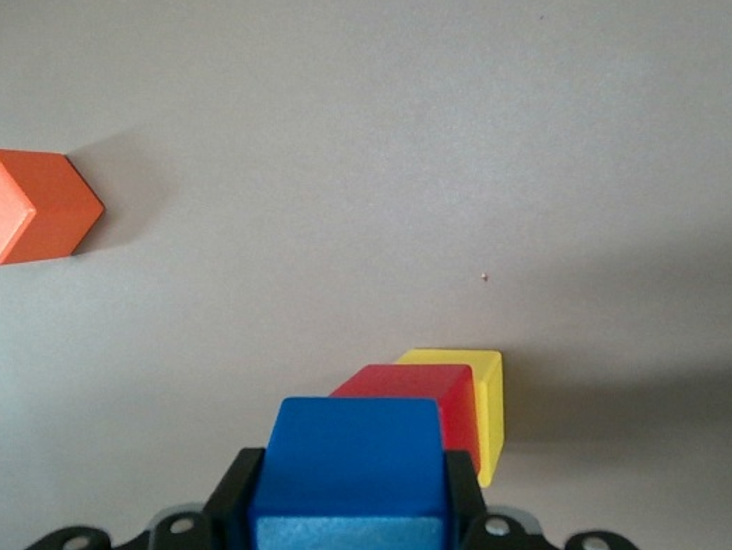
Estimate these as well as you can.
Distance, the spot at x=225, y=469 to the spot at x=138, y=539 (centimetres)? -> Best guess: 24.1 cm.
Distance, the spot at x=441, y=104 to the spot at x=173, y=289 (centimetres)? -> Best guess: 19.9 cm.
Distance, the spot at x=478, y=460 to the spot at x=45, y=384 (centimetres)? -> Best guess: 33.4 cm.
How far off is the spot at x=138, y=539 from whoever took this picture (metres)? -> Roughly 0.120 m from the viewpoint.
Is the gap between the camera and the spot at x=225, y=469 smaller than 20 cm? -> No
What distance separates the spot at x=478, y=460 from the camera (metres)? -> About 0.217 m from the camera.
